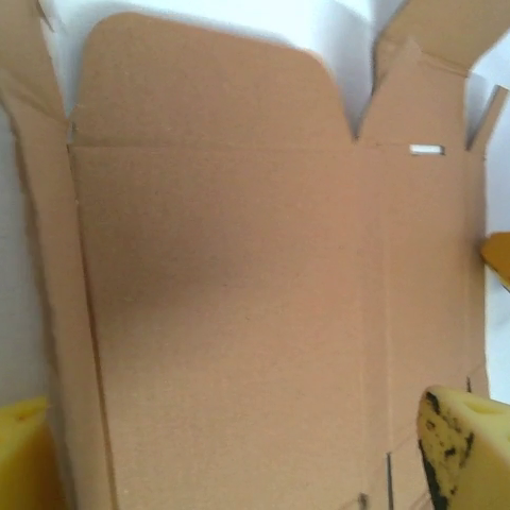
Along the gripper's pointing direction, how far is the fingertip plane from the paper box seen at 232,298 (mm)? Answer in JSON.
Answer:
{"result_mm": 42}
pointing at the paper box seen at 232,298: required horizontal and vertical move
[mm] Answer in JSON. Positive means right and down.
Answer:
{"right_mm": -8, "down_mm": -3}
